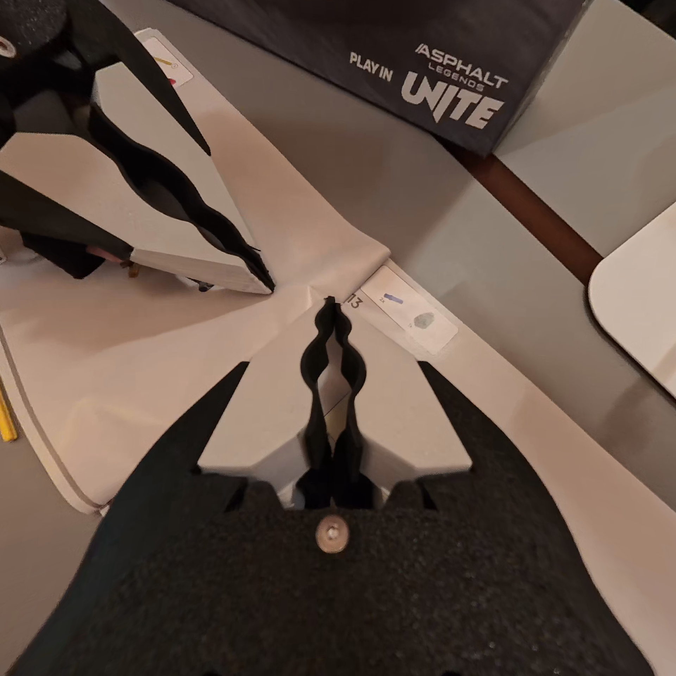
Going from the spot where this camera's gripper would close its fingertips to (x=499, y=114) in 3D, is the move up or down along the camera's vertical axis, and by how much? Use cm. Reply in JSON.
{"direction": "up", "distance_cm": 10.2}

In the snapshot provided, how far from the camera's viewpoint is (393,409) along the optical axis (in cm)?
7.8

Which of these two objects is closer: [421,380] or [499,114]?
[421,380]

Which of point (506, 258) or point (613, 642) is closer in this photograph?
point (613, 642)

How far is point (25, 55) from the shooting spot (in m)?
0.090

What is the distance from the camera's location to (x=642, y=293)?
0.150m

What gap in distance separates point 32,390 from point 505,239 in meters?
0.271

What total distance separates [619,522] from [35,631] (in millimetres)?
265

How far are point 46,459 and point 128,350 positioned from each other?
0.210 feet

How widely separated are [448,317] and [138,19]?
318 millimetres

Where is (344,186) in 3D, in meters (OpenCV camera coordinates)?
(0.004, -0.094, 0.176)

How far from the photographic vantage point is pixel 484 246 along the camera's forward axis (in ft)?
0.535

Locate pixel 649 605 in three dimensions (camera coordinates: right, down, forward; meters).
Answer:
(0.130, 0.112, 0.119)

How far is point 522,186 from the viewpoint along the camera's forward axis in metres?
0.171

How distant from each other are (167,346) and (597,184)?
262 millimetres

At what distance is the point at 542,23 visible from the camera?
115 mm

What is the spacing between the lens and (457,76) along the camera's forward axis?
14.6cm

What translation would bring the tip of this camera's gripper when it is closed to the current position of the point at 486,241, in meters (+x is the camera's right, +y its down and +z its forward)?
(0.086, -0.041, 0.012)

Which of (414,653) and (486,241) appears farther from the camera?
(486,241)

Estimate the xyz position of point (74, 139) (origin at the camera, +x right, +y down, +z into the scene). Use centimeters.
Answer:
(-9.1, -6.8, 9.8)

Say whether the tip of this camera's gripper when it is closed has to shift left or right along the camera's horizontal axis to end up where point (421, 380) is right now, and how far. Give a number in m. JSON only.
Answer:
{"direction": "right", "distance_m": 0.027}

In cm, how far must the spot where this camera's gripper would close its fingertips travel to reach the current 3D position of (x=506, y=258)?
10.2

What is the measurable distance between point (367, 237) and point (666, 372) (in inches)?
6.48

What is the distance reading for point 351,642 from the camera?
0.039 metres

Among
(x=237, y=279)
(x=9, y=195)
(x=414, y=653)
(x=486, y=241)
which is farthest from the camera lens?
(x=486, y=241)

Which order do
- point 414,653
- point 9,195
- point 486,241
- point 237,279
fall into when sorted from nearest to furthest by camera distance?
1. point 414,653
2. point 9,195
3. point 237,279
4. point 486,241

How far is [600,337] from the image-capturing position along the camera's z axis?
14.9 cm
